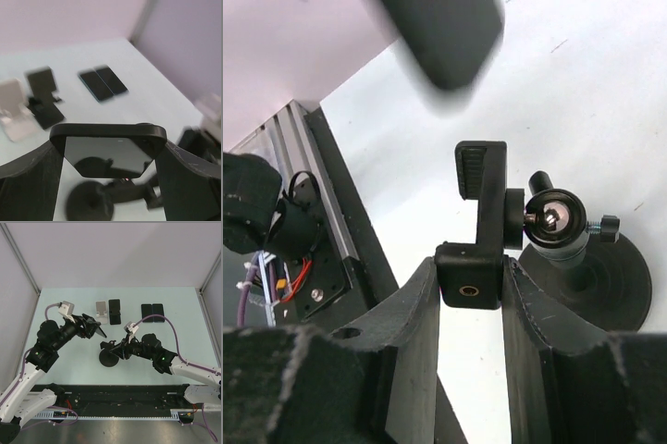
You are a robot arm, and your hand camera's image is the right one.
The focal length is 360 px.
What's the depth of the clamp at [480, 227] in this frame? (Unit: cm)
Somewhere near 13.7 cm.

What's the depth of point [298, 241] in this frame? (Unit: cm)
Somewhere near 43.1 cm.

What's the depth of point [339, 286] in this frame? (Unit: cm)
Somewhere near 41.2 cm.

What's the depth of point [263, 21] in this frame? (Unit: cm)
Somewhere near 56.4 cm.

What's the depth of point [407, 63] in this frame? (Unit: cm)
Somewhere near 56.0 cm.

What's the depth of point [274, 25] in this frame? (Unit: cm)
Somewhere near 57.2 cm.

